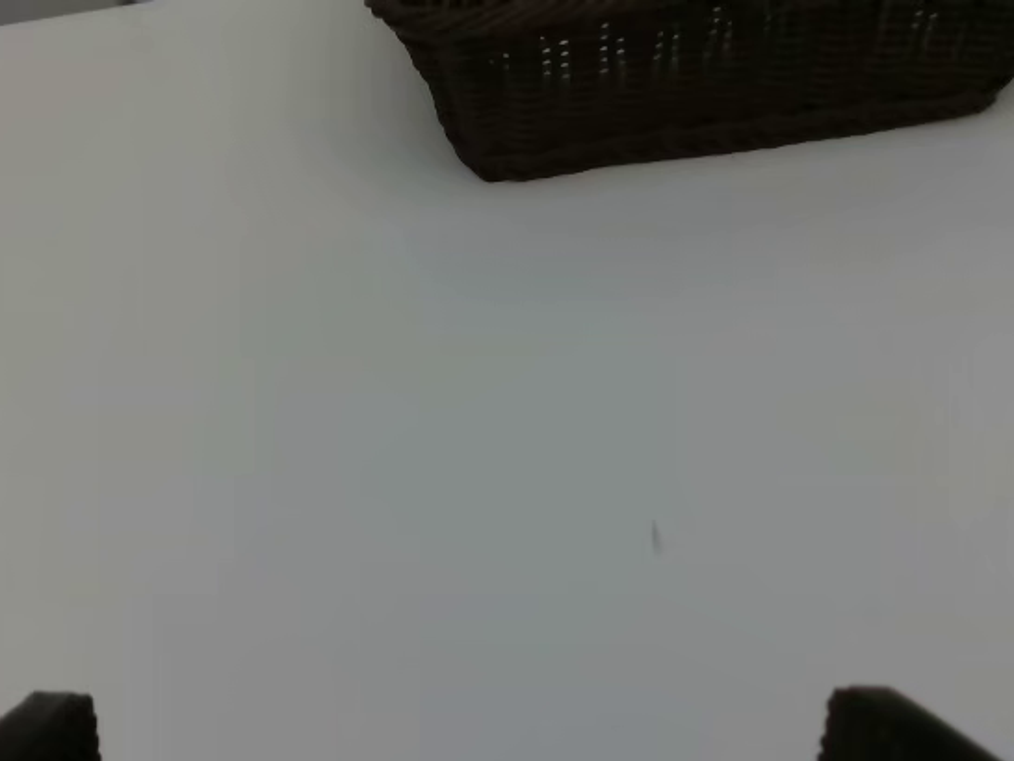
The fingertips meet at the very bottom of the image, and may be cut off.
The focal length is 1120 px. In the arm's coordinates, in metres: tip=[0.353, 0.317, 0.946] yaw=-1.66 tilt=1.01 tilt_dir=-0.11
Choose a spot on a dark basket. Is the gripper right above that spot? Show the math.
Dark basket: at (550, 88)
Spot straight below the gripper: below the image
Error right in the image ≈ 0.051 m
Error up in the image ≈ 0.328 m
Image right, in the arm's axes = (cos(yaw), sin(yaw)) = (cos(-1.66), sin(-1.66)) = (-0.089, -0.996)
Image up, in the arm's axes = (-sin(yaw), cos(yaw)) = (0.996, -0.089)
Move = error right × image right + error up × image up = 0.051 × (-0.089, -0.996) + 0.328 × (0.996, -0.089) = (0.322, -0.080) m
Target = tip + move = (0.353, 0.317) + (0.322, -0.080) = (0.675, 0.237) m
Length of the move = √(0.322² + (-0.080)²) = 0.332 m
Lined up (within 0.02 m)? 0.332 ≥ 0.02, so no
